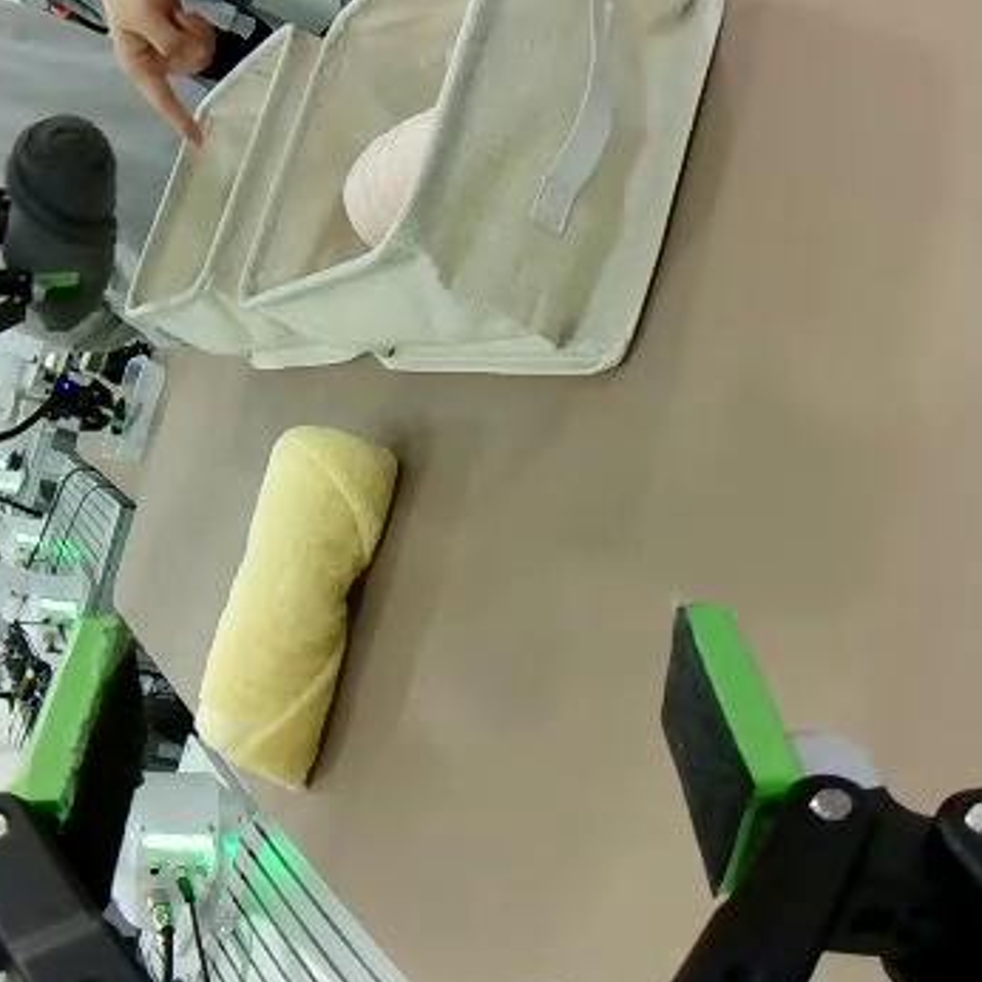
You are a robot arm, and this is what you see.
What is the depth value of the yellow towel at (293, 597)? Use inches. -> 23.5
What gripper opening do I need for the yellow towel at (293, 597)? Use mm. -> 77
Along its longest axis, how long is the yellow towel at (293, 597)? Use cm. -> 21.4
